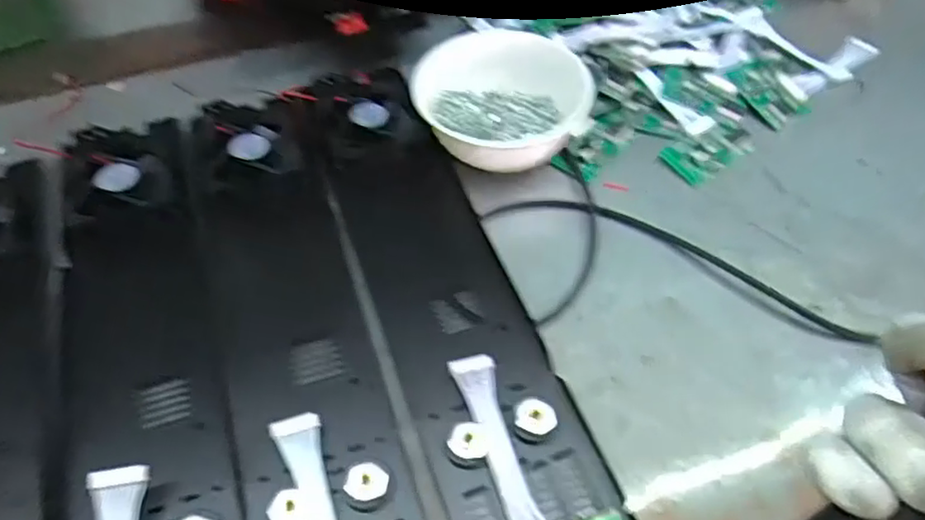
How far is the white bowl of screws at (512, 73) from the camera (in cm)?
55.1
